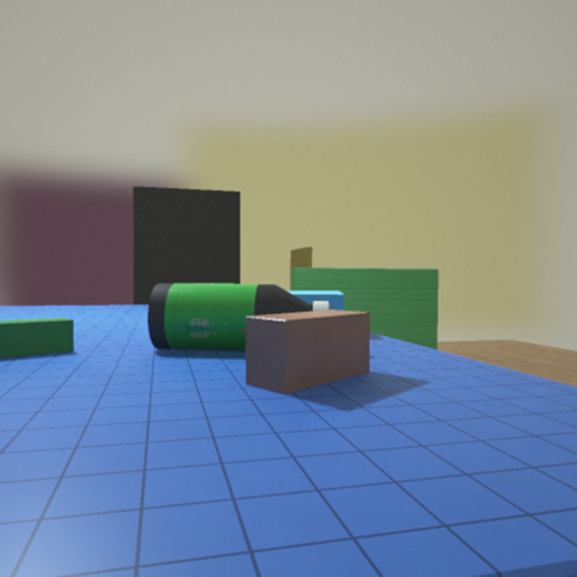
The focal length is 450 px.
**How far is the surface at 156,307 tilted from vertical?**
around 20 deg

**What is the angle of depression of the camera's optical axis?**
around 1 deg

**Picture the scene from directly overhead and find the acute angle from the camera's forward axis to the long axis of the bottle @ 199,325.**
around 87 deg

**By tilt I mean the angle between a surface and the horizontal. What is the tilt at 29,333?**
around 90 deg

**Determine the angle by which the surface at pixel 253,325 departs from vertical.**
around 0 deg

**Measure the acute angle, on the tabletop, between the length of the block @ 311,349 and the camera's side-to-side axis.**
around 47 deg

